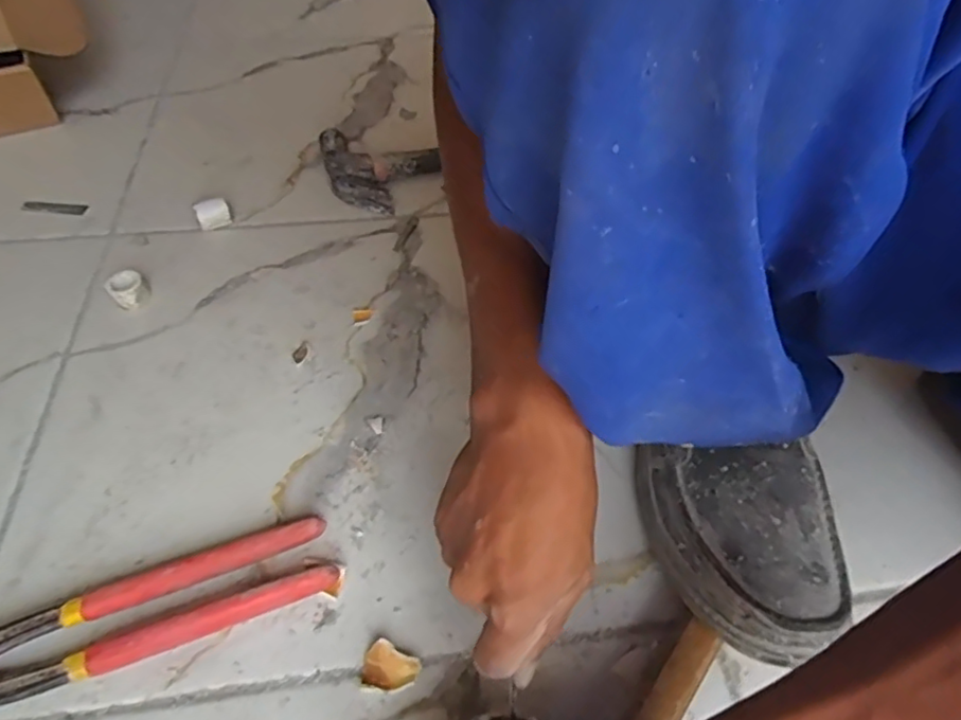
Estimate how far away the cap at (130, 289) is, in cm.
52.1
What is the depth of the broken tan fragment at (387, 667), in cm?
34.8
